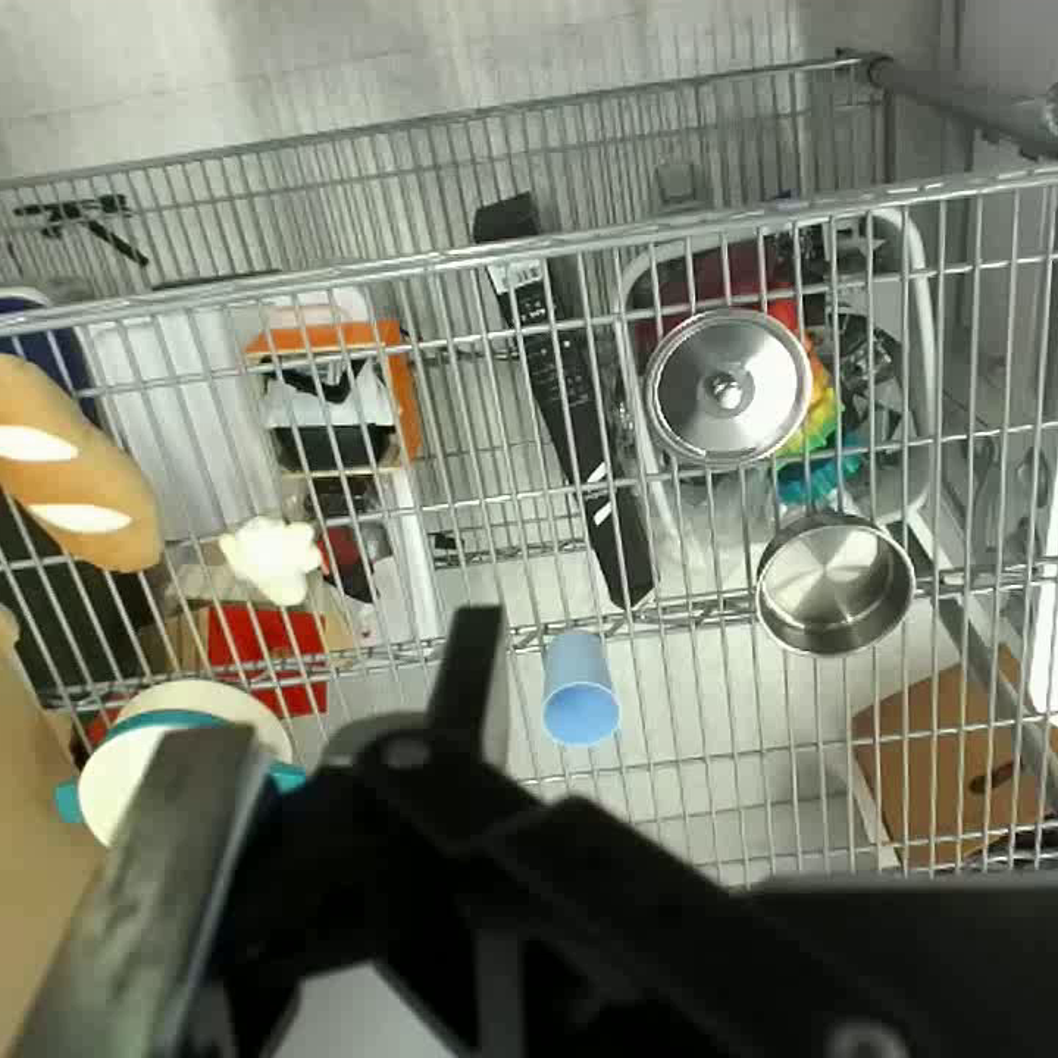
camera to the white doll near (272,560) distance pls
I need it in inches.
24.4 inches

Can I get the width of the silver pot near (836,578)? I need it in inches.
3.8 inches

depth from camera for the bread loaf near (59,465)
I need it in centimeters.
57.8 centimeters

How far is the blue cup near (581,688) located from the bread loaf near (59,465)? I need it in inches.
12.4 inches

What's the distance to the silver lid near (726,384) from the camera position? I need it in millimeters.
615 millimeters

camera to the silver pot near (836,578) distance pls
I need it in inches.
26.4 inches

